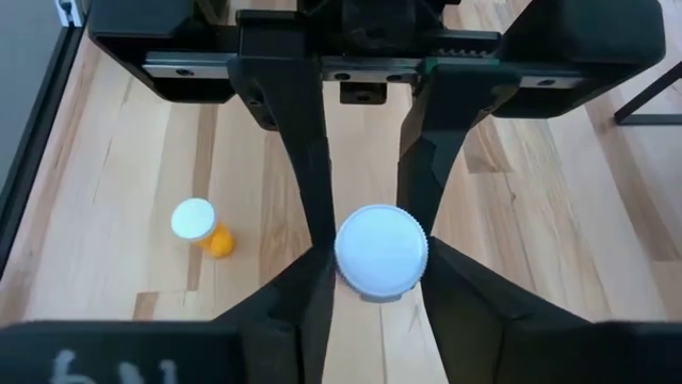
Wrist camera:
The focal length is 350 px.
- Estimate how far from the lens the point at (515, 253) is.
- 27.4 centimetres
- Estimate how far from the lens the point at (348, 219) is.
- 10.0 centimetres
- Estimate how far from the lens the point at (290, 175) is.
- 29.3 centimetres
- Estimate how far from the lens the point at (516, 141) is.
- 31.7 centimetres
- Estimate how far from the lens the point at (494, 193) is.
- 29.5 centimetres
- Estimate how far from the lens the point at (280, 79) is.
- 10.8 centimetres
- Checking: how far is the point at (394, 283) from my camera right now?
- 9.3 centimetres
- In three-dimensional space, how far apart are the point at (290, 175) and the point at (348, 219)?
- 20.0 centimetres
